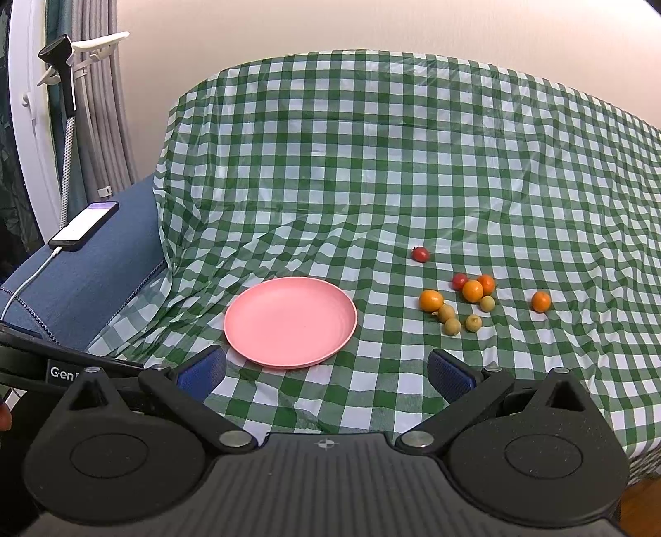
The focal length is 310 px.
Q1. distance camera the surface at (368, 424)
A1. 12.6 in

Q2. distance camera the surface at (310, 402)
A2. 13.9 in

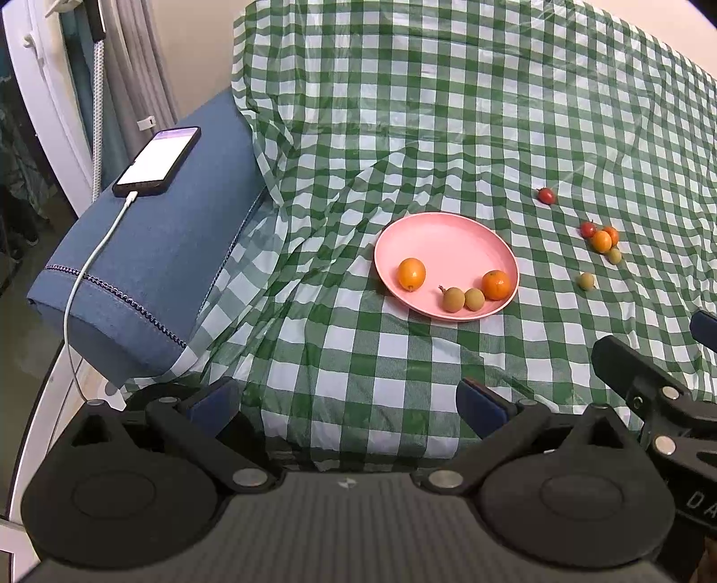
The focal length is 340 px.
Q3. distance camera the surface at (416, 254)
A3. 18.0 in

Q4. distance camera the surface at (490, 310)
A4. 15.3 in

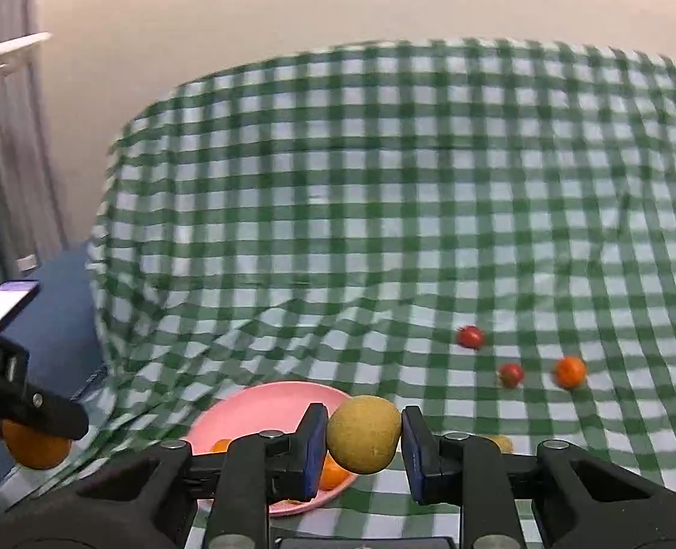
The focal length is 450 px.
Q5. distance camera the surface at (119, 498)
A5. 2.8 in

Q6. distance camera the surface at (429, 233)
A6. 28.7 in

